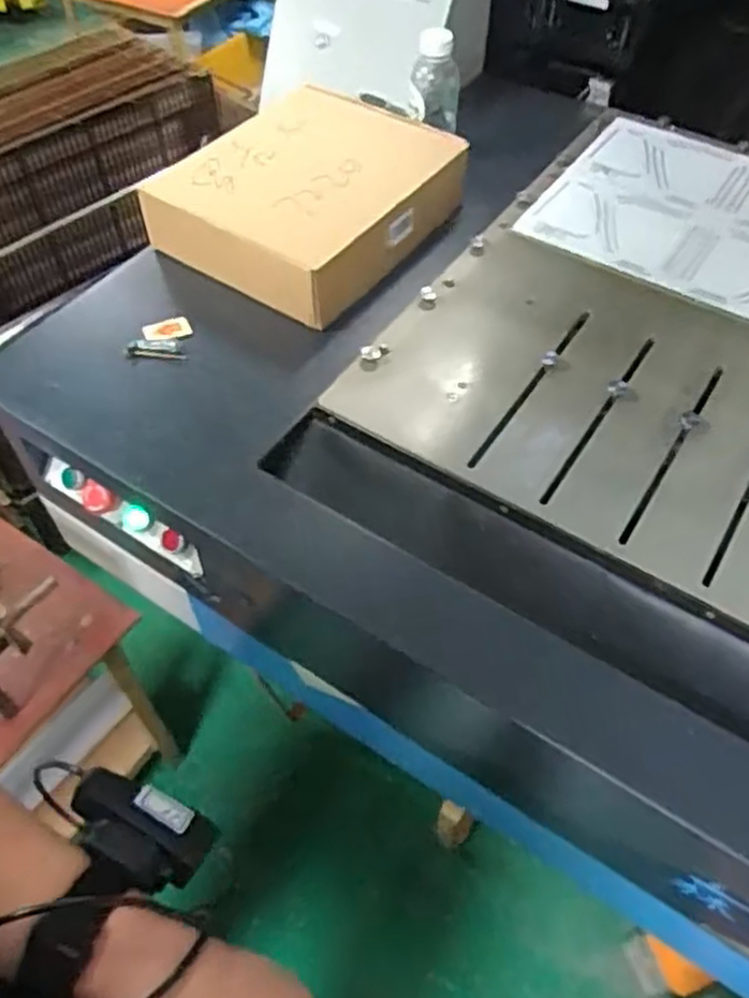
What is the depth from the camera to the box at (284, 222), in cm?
96.3
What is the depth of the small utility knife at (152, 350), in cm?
86.3
